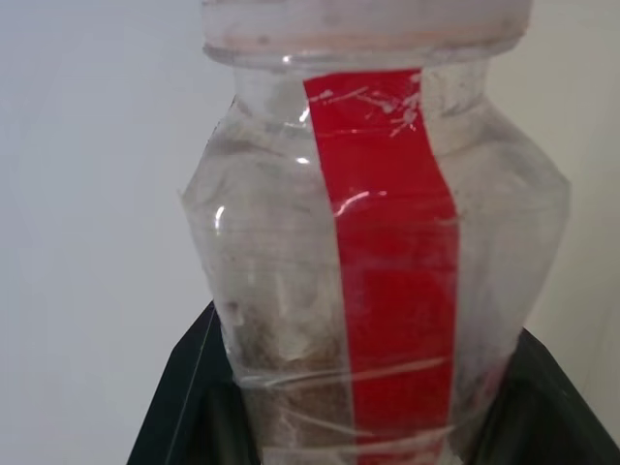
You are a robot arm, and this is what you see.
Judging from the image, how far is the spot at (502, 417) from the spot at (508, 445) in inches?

I get 0.3 in.

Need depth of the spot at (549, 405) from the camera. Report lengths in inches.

Approximately 2.5 in.

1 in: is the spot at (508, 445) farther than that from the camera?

yes

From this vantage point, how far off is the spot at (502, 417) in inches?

The spot at (502, 417) sits about 2.6 in away.

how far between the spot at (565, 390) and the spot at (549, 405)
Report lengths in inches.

They're about 0.2 in apart.

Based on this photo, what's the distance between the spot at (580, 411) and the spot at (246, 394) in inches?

About 2.2 in apart.

